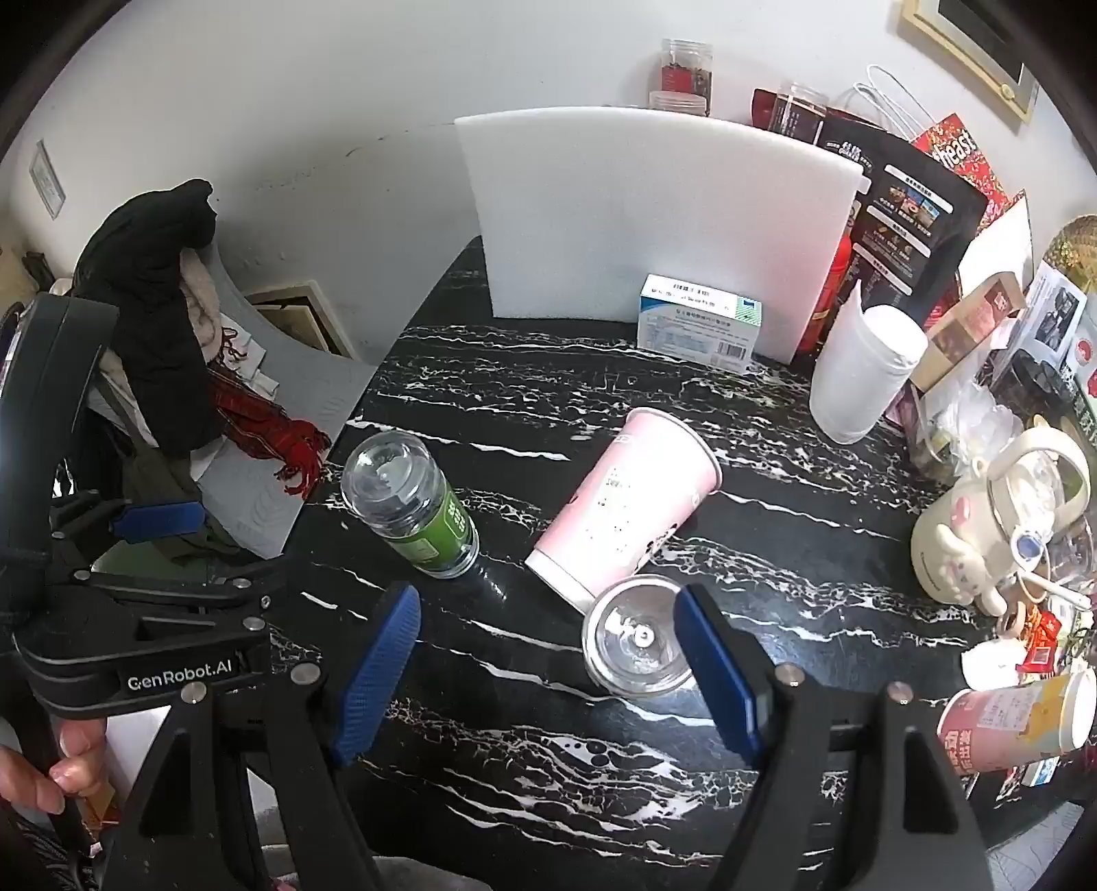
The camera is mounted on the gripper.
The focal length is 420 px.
Operator: How wide is the pink paper cup near (x=657, y=471), so I know how far to open the claw, in inches? Just the number.
Robot: 2.7
Operator: The green label near (x=439, y=543) — depth, in inches? Just the number.
Robot: 10.5
Operator: How long is the pink paper cup near (x=657, y=471) from one end to the other, in inches? Just the number.
Robot: 5.4
